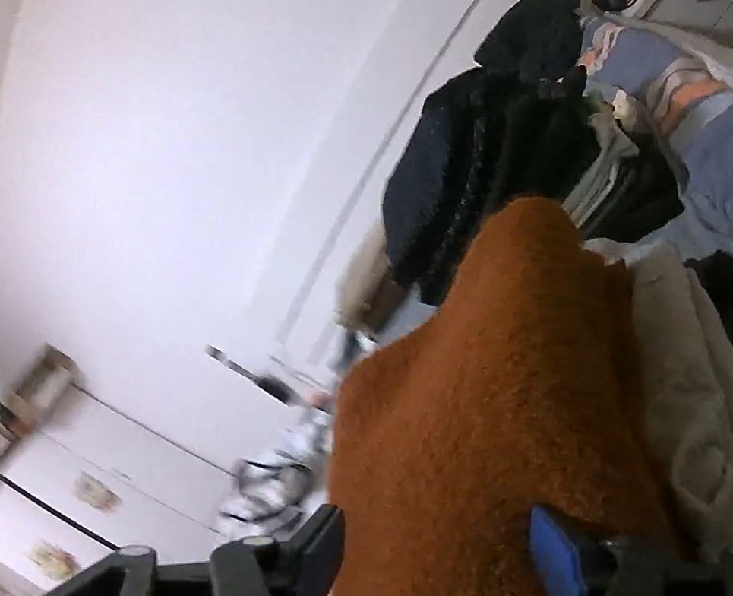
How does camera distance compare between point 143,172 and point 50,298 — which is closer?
point 143,172

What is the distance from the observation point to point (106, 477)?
268.6cm

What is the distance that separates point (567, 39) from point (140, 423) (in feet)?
9.428

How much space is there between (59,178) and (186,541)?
74.31 inches

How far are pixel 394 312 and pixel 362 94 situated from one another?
2.402ft

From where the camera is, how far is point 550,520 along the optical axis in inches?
4.04

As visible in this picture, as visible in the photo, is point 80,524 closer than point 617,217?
No

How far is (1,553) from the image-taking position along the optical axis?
2086mm

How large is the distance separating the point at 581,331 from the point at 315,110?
1.891 m

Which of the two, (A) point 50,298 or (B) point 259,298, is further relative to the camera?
(A) point 50,298

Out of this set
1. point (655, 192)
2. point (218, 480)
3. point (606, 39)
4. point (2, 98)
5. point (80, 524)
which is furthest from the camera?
point (218, 480)

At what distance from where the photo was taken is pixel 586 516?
10.9 cm

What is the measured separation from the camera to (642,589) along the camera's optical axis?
0.214 ft

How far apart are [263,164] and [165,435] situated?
1792mm

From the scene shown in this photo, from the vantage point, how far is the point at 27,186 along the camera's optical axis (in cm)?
232.0

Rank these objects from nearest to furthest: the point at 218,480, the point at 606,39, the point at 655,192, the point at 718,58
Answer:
the point at 655,192 → the point at 718,58 → the point at 606,39 → the point at 218,480

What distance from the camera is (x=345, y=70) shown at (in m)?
1.827

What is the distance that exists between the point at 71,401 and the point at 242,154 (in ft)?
6.115

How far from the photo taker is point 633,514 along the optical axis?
10.9 centimetres

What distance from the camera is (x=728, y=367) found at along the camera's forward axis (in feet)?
0.589

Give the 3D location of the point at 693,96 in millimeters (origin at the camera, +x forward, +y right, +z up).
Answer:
(502, 335, 229)

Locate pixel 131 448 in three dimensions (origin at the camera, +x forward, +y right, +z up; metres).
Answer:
(2.901, -1.339, -0.793)

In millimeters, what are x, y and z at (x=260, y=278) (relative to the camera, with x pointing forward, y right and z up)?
(2293, -433, 85)
